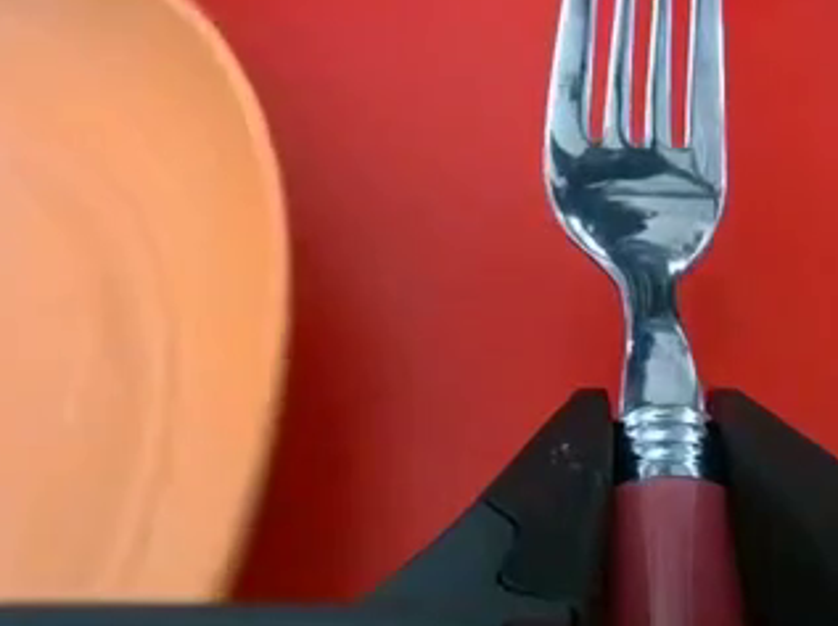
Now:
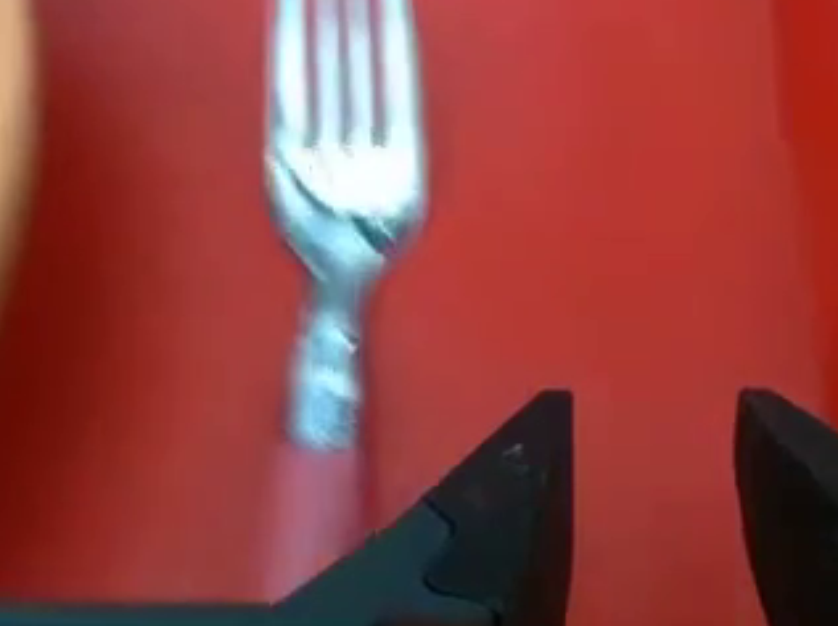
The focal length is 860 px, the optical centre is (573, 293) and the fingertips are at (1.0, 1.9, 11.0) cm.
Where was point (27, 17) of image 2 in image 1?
[280, 185]
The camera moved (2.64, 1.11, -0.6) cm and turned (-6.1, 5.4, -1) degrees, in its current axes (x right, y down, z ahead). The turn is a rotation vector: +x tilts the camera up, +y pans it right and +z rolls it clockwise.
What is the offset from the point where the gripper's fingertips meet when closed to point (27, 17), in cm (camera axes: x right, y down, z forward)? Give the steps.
Match in image 1: (280, 185)
Lens distortion: small
With the camera's turn undone = (280, 185) rotated by (6.1, -5.4, 1) degrees = (182, 78)
Shift in x = 182 - 27 = 155 px
Pixels from centre = 182 - 573 = -391 px
Depth = (focal length · move right - pixels from centre · move ahead) / shift = (860 · 2.64 - (-391) · (-0.6)) / 155 = (2270.4 - 234.6) / 155 = 2035.8 / 155 = 13.1 cm
Right of the camera = (x - centre x) · depth / focal length = (27 - 573) · 13.1 / 860 = -8.3 cm
Down from the camera = (y - centre y) · depth / focal length = (17 - 293) · 13.1 / 860 = -4.2 cm
From the fingertips = (right, down, depth) - fingertips = (-8.3, -4.2, 13.1) - (1.0, 1.9, 11.0) = (-9.3, -6.1, 2.1) cm
If I closed now, would that point be between the fingertips? no
